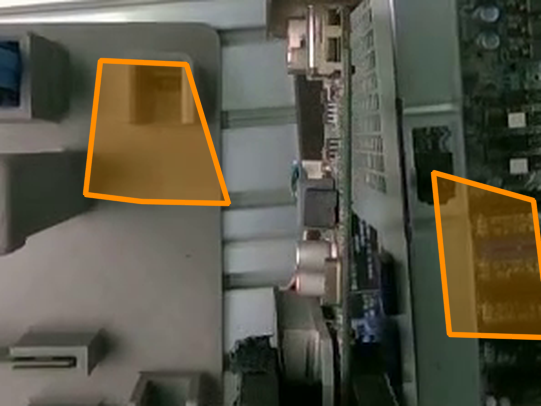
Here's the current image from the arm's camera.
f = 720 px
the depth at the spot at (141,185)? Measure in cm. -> About 34.6 centimeters.
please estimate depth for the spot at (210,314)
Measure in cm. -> About 35.2 centimeters.
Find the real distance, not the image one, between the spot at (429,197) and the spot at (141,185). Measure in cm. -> About 19.3 centimeters.
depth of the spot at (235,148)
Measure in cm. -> About 34.9 centimeters.
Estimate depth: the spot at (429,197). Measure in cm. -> About 18.4 centimeters.
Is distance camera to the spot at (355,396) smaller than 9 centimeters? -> No.
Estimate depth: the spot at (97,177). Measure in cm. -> About 34.5 centimeters.
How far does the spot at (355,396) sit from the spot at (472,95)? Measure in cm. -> About 22.9 centimeters.
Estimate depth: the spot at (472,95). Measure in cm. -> About 32.9 centimeters.
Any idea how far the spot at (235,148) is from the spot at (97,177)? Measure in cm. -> About 6.8 centimeters.
